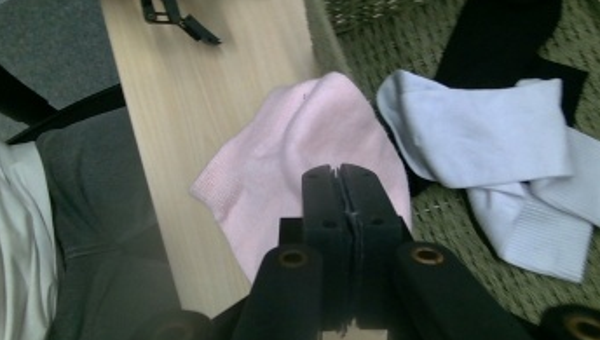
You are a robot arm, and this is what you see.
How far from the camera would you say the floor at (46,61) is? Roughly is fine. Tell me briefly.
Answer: Along the camera's viewing axis, the floor at (46,61) is 121 cm out.
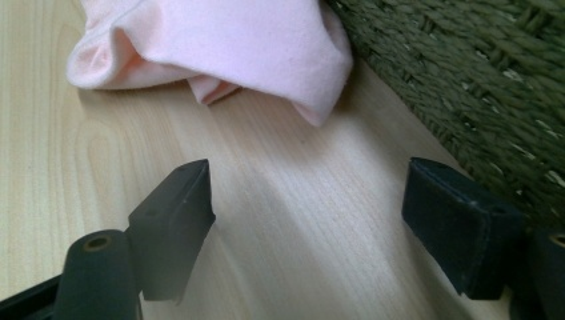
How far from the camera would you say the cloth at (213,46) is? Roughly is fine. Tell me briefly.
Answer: Along the camera's viewing axis, the cloth at (213,46) is 11 cm out.
